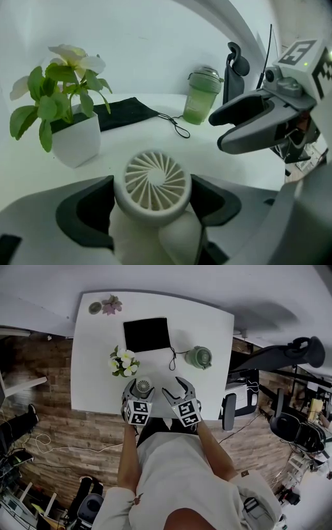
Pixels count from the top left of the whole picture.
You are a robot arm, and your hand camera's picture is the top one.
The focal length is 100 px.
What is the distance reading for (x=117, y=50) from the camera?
327 millimetres

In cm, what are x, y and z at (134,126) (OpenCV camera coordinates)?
(-7.1, -1.3, 21.2)

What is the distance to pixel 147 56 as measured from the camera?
1.369ft

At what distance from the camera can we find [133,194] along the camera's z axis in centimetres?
7.3

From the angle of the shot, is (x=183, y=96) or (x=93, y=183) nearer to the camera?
(x=93, y=183)

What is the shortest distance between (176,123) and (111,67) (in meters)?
0.410

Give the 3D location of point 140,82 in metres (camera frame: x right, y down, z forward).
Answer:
(-0.132, -0.275, 0.479)

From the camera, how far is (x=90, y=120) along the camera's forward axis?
0.089m

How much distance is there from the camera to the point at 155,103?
0.372 meters

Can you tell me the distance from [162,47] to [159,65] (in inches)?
4.40

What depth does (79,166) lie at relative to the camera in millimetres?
104

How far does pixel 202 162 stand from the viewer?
6.52 inches

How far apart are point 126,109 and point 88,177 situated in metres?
0.212

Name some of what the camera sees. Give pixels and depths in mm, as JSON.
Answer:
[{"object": "fan", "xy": [153, 184], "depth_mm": 86}]

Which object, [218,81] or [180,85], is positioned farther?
[180,85]

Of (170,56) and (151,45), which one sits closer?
(151,45)

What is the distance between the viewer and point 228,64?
0.411m

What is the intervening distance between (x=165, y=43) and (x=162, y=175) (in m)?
0.623
